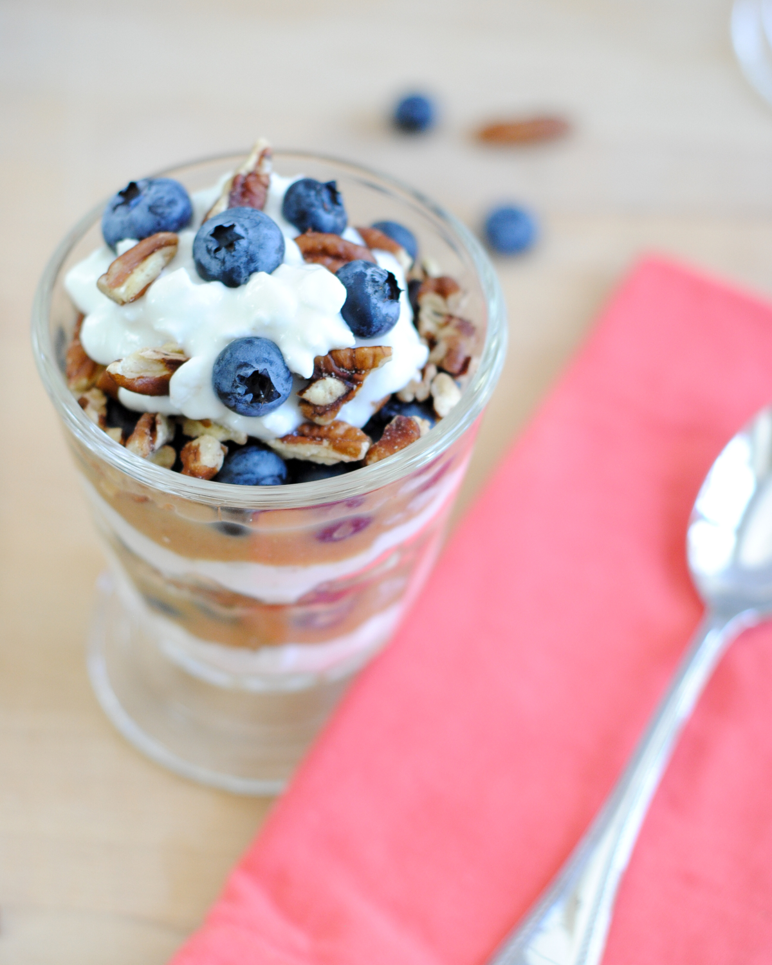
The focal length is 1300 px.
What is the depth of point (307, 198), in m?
0.220
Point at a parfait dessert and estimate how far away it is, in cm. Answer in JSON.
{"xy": [262, 421], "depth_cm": 20.6}
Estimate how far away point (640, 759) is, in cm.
25.9
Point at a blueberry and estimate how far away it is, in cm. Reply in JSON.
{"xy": [237, 246], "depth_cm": 20.5}
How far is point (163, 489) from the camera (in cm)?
20.2
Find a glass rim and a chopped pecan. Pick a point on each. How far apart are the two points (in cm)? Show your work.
Glass rim: at (298, 488), depth ~ 20.1 cm
Chopped pecan: at (323, 443), depth ~ 20.7 cm
Offset in the image plane ~ 0.8 cm
Depth offset = 20.7 - 20.1 = 0.6 cm
Distance = sqrt(offset in the image plane**2 + depth offset**2) = sqrt(0.8**2 + 0.6**2) = 1.0 cm
